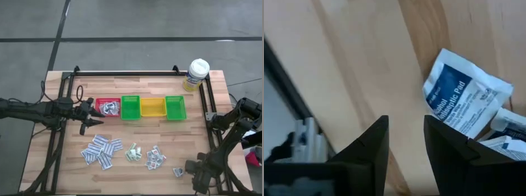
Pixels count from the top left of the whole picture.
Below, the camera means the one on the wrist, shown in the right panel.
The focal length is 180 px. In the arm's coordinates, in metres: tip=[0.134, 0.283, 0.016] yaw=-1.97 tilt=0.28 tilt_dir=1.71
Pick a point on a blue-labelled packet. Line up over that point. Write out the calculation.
Blue-labelled packet: at (464, 103)
Going straight down, the gripper lands at: (416, 105)
Offset right in the image ≈ 0.030 m
Offset up in the image ≈ 0.008 m
Image right, in the arm's axes = (cos(yaw), sin(yaw)) = (cos(-1.97), sin(-1.97)) = (-0.389, -0.921)
Image up, in the arm's axes = (-sin(yaw), cos(yaw)) = (0.921, -0.389)
Move = offset right · image right + offset up · image up = 0.030 · (-0.389, -0.921) + 0.008 · (0.921, -0.389) = (-0.004, -0.031) m
New position = tip + move = (0.134, 0.283) + (-0.004, -0.031) = (0.130, 0.252) m
Distance to move = √((-0.004)² + (-0.031)²) = 0.031 m
Already lined up (within 0.02 m)? 0.031 ≥ 0.02, so no
